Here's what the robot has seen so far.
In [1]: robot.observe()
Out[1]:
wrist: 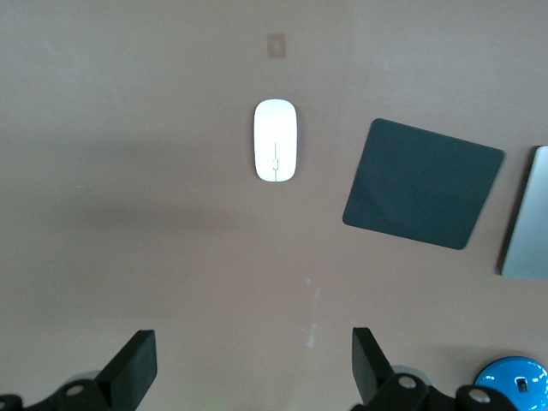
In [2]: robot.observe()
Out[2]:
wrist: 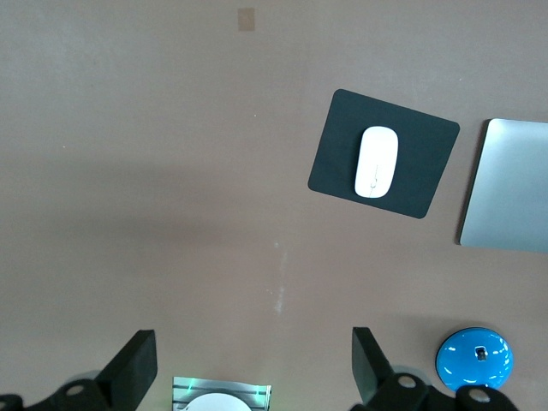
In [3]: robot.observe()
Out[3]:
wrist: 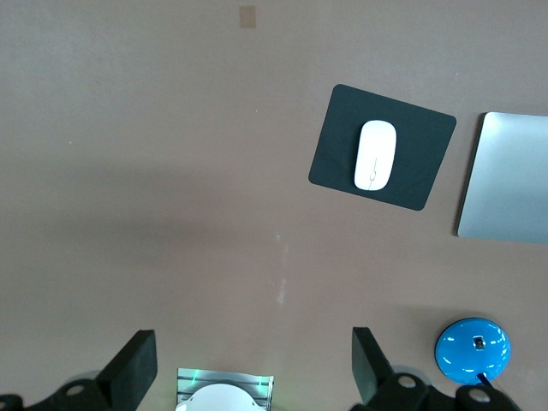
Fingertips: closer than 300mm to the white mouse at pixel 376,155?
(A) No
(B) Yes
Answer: (A) No
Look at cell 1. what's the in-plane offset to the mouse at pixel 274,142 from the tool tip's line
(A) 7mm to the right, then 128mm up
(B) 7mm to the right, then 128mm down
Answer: (A) 7mm to the right, then 128mm up
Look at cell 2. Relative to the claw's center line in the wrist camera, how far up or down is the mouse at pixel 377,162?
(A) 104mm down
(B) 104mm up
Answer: (B) 104mm up
